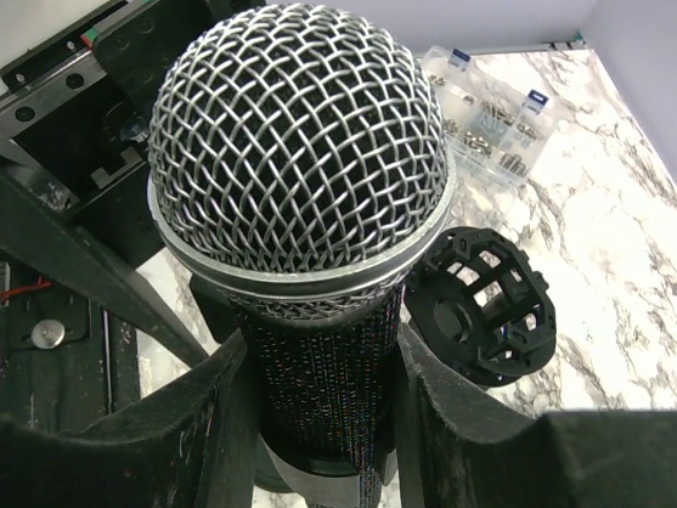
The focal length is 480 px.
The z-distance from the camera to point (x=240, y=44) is 7.7 centimetres.
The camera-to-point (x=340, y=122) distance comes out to 7.4 centimetres.
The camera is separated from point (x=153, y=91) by 18.1 centimetres.
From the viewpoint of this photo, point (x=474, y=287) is 33.0 centimetres away.
